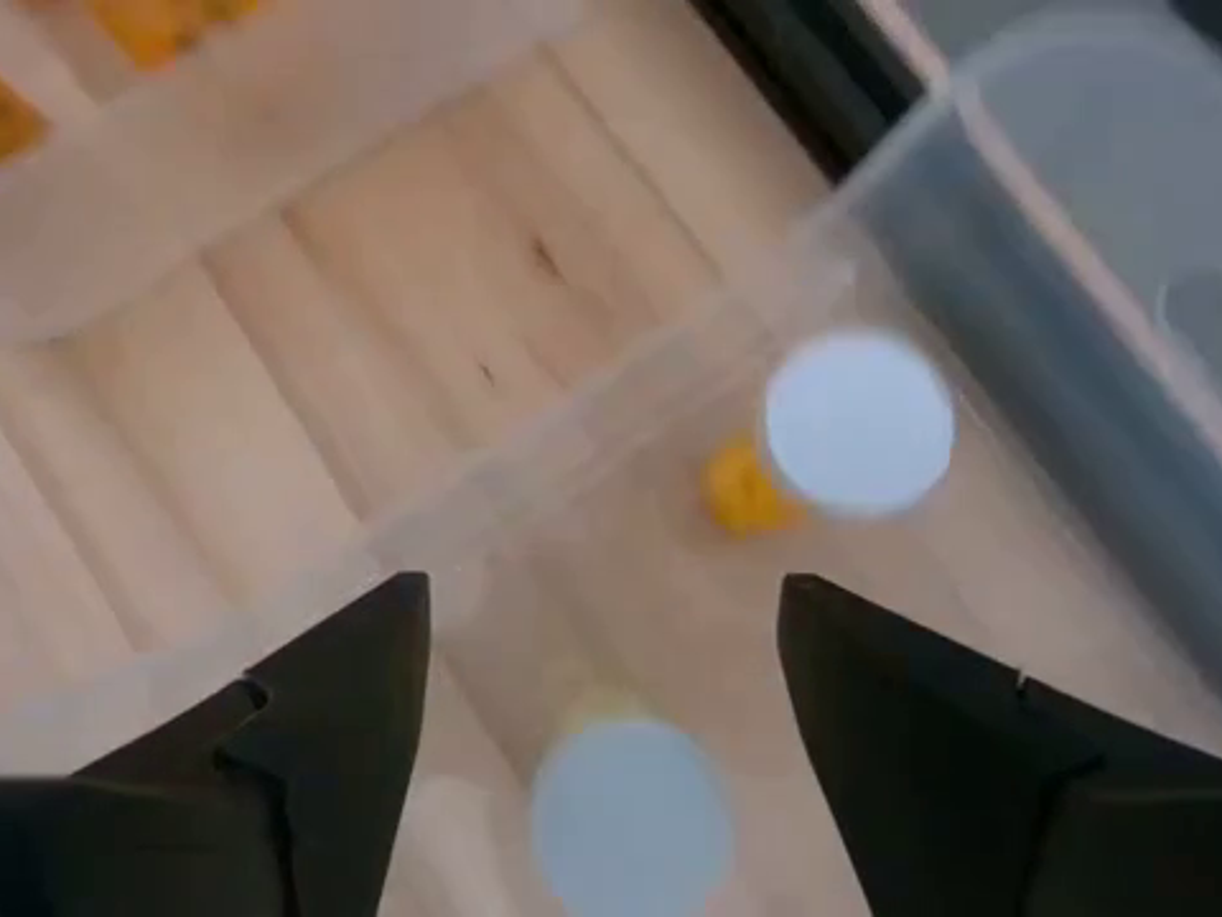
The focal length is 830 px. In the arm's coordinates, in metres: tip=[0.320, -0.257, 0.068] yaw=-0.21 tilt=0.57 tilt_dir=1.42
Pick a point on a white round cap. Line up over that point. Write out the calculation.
White round cap: pixel (856, 403)
Where the gripper would land: (602, 617)
Error right in the image ≈ 0.032 m
Error up in the image ≈ 0.027 m
Image right, in the arm's axes = (cos(yaw), sin(yaw)) = (cos(-0.21), sin(-0.21)) = (0.978, -0.208)
Image up, in the arm's axes = (-sin(yaw), cos(yaw)) = (0.208, 0.978)
Move = error right × image right + error up × image up = 0.032 × (0.978, -0.208) + 0.027 × (0.208, 0.978) = (0.037, 0.020) m
New position = tip + move = (0.320, -0.257) + (0.037, 0.020) = (0.357, -0.237) m
Distance to move = √(0.037² + 0.020²) = 0.042 m
Already lined up (within 0.02 m)? 0.042 ≥ 0.02, so no
